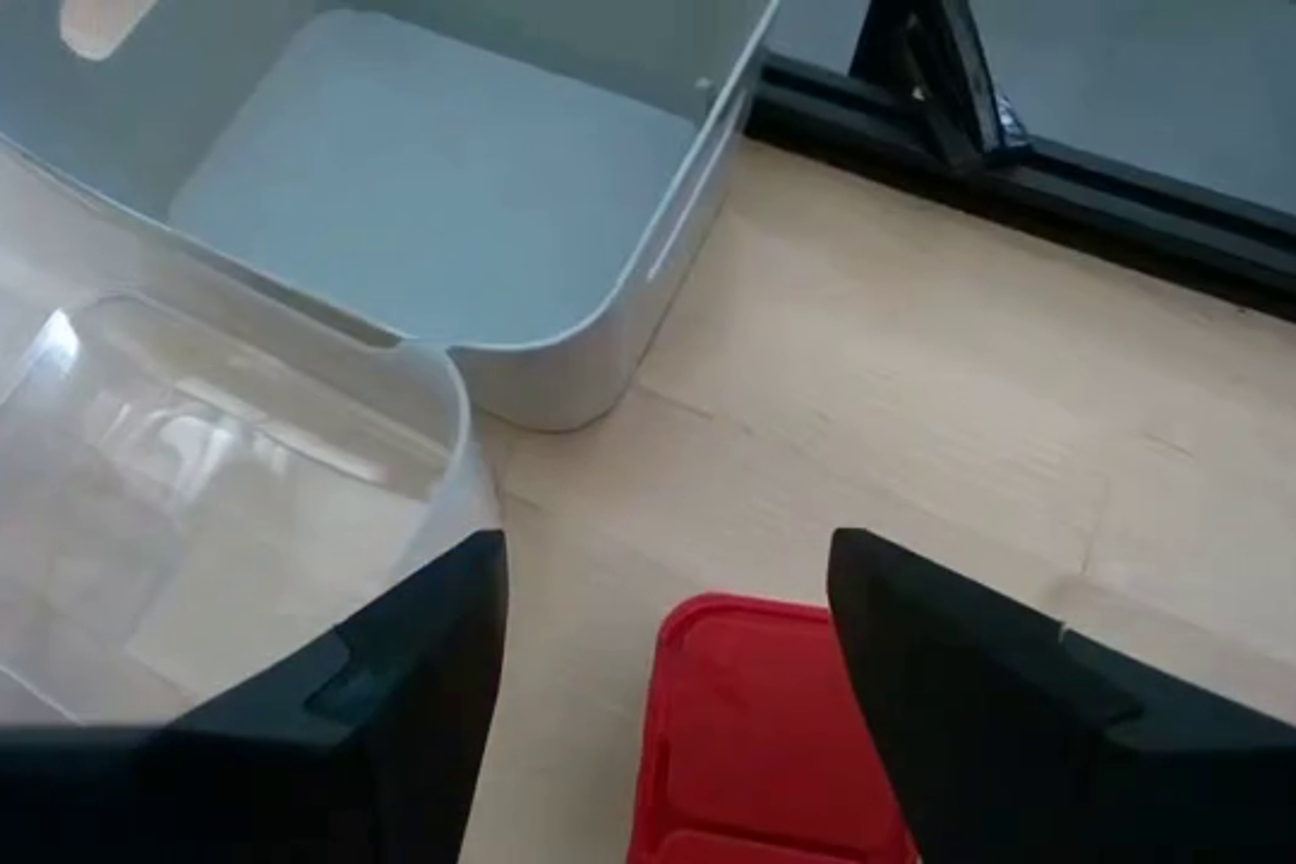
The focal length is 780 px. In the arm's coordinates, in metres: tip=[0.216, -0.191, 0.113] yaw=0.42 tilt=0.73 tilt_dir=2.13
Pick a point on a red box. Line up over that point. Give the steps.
Red box: at (766, 788)
Going straight down, the gripper lands at: (674, 608)
Gap right in the picture ≈ 0.015 m
Gap up in the picture ≈ -0.031 m
Picture right, in the arm's axes = (cos(yaw), sin(yaw)) = (cos(0.42), sin(0.42)) = (0.913, 0.408)
Picture up, in the arm's axes = (-sin(yaw), cos(yaw)) = (-0.408, 0.913)
Move = gap right × picture right + gap up × picture up = 0.015 × (0.913, 0.408) + (-0.031) × (-0.408, 0.913) = (0.026, -0.022) m
New position = tip + move = (0.216, -0.191) + (0.026, -0.022) = (0.242, -0.213) m
Distance to move = √(0.026² + (-0.022)²) = 0.034 m
Lined up before moving (within 0.02 m)? 0.034 ≥ 0.02, so no
